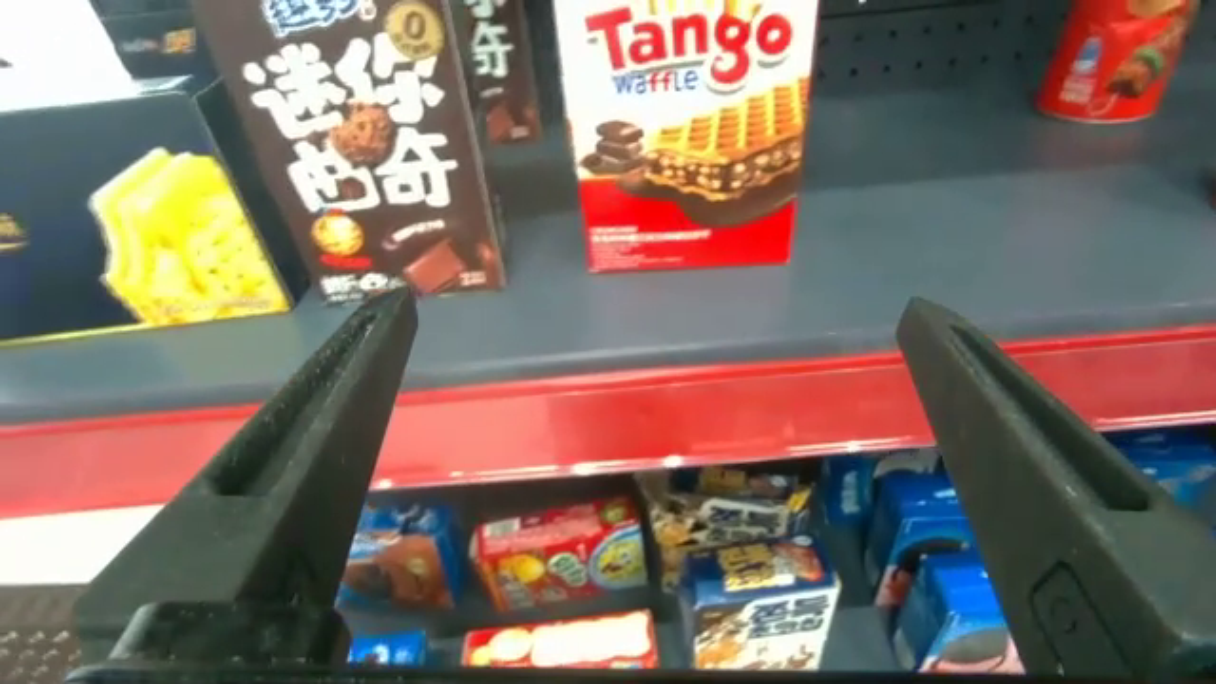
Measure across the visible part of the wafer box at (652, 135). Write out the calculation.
Actual size: about 9.6 cm
Edges: (570, 135), (802, 135)
Size in the image = 802 - 570 = 232 px
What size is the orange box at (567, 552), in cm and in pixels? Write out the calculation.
Actual size: about 15.3 cm
Edges: (477, 569), (641, 539)
Size in the image = sqrt((641 - 477)^2 + (569 - 539)^2) = 167 px
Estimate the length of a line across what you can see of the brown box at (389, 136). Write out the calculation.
Actual size: about 9.3 cm
Edges: (257, 158), (474, 123)
Size in the image = sqrt((474 - 257)^2 + (158 - 123)^2) = 220 px
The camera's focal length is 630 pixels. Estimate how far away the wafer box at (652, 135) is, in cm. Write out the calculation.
Depth = focal length * actual size / size in the image = 630 * 9.6 / 232 = 26.1 cm
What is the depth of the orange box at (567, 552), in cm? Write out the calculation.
Depth = focal length * actual size / size in the image = 630 * 15.3 / 167 = 57.7 cm
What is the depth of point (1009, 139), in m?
0.396
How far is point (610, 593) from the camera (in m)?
0.602
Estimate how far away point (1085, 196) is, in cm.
33.5
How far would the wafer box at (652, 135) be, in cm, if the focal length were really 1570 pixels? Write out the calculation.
Depth = focal length * actual size / size in the image = 1570 * 9.6 / 232 = 65.0 cm
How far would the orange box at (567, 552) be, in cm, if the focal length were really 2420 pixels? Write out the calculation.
Depth = focal length * actual size / size in the image = 2420 * 15.3 / 167 = 221.7 cm
